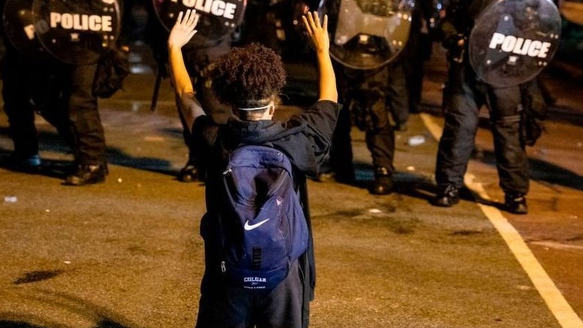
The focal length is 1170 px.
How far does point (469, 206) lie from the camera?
8.53 metres

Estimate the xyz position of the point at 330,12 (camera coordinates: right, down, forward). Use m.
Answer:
(0.28, -1.10, 8.51)

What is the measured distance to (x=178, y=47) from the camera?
4615 millimetres

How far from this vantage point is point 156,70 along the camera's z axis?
1830 centimetres

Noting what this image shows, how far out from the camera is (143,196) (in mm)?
8527

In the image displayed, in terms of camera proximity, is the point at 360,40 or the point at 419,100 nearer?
the point at 360,40

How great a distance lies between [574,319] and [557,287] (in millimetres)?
581

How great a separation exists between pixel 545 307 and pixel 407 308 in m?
0.73

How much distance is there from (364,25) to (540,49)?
1.27 meters

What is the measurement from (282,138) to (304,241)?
40 centimetres

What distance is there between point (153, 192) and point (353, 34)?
187 cm

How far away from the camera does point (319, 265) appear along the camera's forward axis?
6.76 metres

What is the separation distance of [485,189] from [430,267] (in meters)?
2.58

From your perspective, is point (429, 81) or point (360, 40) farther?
point (429, 81)

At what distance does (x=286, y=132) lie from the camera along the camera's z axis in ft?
13.8

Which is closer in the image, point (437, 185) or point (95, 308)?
point (95, 308)

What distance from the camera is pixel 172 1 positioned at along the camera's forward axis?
8627 mm

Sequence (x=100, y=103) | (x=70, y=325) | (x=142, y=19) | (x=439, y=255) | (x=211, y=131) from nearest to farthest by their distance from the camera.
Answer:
(x=211, y=131) < (x=70, y=325) < (x=439, y=255) < (x=100, y=103) < (x=142, y=19)

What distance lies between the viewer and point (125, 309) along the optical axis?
582 centimetres

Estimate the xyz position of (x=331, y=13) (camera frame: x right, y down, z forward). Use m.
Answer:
(0.29, -1.09, 8.52)

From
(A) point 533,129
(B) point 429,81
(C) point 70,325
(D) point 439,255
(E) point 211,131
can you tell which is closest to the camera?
(E) point 211,131

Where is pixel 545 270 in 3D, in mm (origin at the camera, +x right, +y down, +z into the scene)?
(1471, 615, 6825)

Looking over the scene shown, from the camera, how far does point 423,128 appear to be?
12.6 meters
